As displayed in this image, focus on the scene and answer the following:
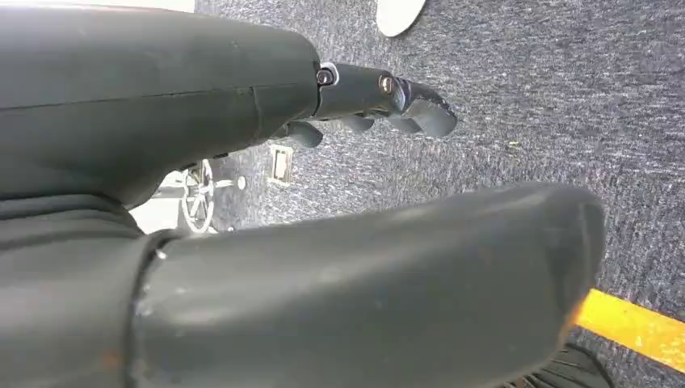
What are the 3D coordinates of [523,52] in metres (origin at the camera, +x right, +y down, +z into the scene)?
(0.272, -0.214, 0.519)

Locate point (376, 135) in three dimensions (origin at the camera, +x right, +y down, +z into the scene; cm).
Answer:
(7.1, -12.2, 70.3)

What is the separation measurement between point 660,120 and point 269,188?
81.4 cm

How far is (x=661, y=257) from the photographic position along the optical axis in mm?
421

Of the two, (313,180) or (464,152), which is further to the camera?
(313,180)

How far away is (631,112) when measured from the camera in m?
0.442

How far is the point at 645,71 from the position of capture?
434 mm

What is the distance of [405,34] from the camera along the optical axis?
65.8 cm

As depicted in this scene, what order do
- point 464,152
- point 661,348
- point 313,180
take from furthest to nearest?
point 313,180 > point 464,152 > point 661,348

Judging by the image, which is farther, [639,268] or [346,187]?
[346,187]

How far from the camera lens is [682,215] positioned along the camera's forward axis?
409mm

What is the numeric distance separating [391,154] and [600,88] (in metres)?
0.336

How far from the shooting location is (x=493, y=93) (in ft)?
1.797

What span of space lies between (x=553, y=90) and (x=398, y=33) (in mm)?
304

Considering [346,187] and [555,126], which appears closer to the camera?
[555,126]

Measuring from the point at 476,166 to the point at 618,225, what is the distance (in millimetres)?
201

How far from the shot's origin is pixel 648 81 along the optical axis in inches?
17.03

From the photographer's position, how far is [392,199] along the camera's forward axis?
2.233 feet

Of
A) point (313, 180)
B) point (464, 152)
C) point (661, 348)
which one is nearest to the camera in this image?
point (661, 348)

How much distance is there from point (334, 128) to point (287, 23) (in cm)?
36.2

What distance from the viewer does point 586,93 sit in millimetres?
471

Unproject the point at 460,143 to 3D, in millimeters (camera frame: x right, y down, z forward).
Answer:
(199, -88, 584)

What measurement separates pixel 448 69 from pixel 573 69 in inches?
7.33
